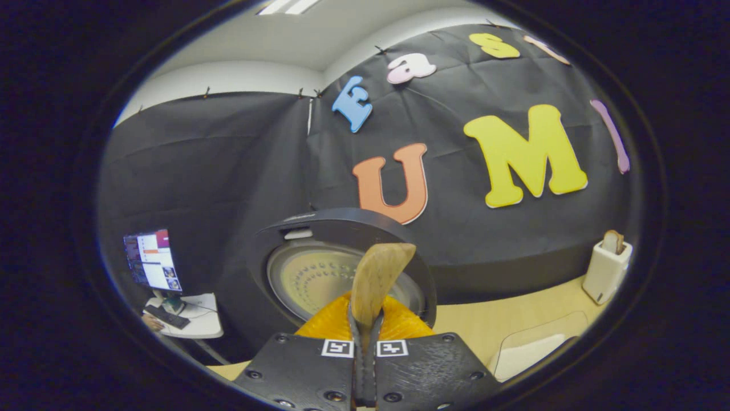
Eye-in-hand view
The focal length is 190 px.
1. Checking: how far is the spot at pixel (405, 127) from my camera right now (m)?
0.614 m, roughly.
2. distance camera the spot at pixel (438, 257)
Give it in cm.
I'd estimate 58.6 cm.
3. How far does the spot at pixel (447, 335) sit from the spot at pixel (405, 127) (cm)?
Just about 73.1 cm.
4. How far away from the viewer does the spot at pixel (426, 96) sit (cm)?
Estimated at 52.8 cm.
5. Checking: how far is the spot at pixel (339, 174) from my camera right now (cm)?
Maybe 83.5 cm.
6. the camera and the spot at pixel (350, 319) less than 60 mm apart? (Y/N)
N
